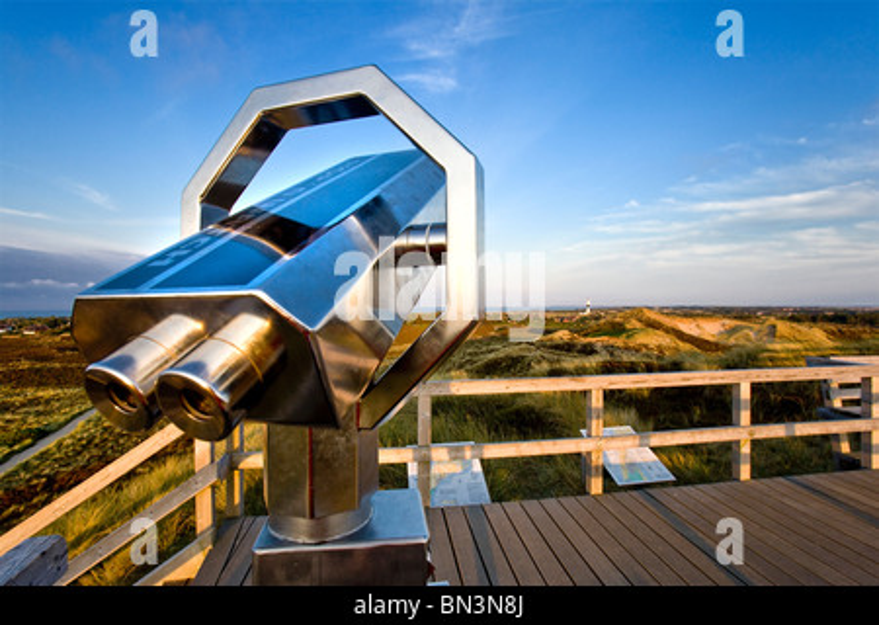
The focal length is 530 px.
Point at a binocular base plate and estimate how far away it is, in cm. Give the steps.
Location: (354, 551)
Edge pixels: (254, 573), (428, 536)
Apparent span = sqrt((428 - 254)^2 + (573 - 536)^2) = 178 px
Real span: about 25.1 cm
Distance from the camera = focal length * real span / apparent span = 530 * 25.1 / 178 = 74.7 cm
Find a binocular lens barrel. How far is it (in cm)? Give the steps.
Location: (217, 377)
Edge pixels: (176, 424), (270, 323)
Apparent span = sqrt((270 - 176)^2 + (424 - 323)^2) = 138 px
Real span: about 14.1 cm
Distance from the camera = focal length * real span / apparent span = 530 * 14.1 / 138 = 54.2 cm
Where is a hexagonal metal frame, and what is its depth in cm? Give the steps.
Location: (409, 122)
Edge pixels: (260, 90), (471, 329)
Apparent span = sqrt((471 - 260)^2 + (329 - 90)^2) = 319 px
Real span: about 47.3 cm
Distance from the camera = focal length * real span / apparent span = 530 * 47.3 / 319 = 78.6 cm
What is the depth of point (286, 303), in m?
0.550
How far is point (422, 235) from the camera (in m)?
0.785
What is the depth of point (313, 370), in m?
0.586
